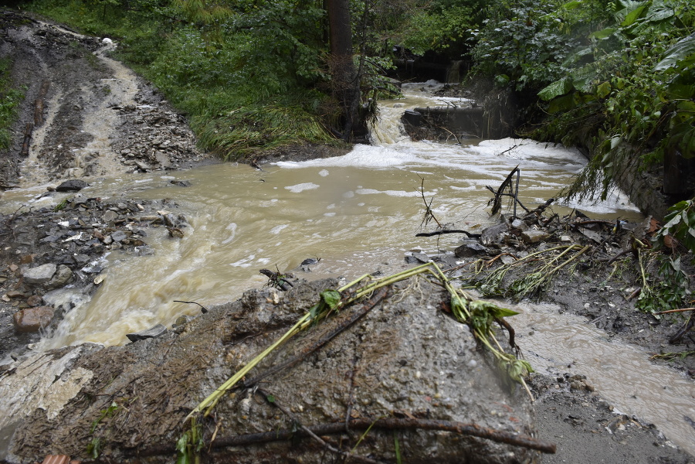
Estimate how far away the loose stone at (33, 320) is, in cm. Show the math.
Edge pixels: (13, 322), (53, 316)
Actual size ≈ 34.5 cm
Size in the image = √((53 − 13)² + (322 − 316)²) = 40 px
Focal length ≈ 430 px
Depth = focal length × actual size / size in the image = 430 × 34.5 / 40 = 370.9 cm
